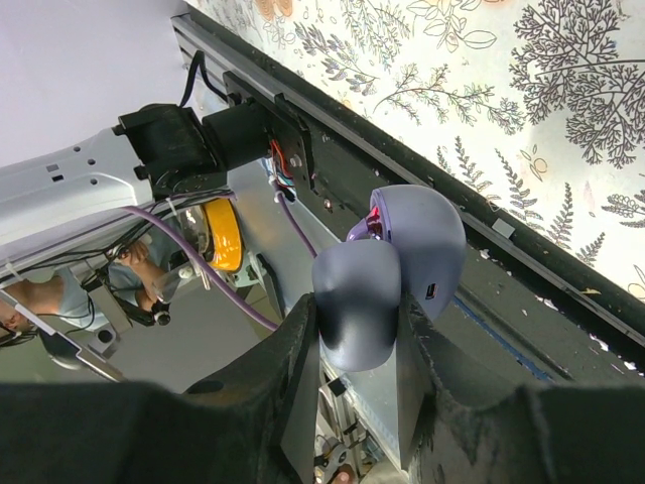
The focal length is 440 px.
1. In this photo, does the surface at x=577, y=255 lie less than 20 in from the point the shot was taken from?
yes
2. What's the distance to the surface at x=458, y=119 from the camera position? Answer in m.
0.241 m
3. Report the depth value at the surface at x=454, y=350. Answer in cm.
8.8 cm
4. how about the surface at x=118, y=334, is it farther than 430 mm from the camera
yes
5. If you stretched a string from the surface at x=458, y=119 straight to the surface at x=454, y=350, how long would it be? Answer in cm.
18.5 cm
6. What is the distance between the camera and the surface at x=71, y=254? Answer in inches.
31.2 in
